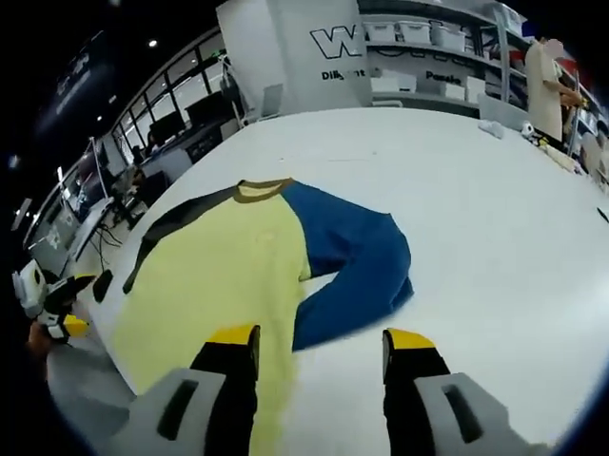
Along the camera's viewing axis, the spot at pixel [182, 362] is 16.9 centimeters out.
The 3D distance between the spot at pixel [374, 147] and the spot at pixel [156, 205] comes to 69.7 centimeters.
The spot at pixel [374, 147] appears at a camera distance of 44.4 centimeters.
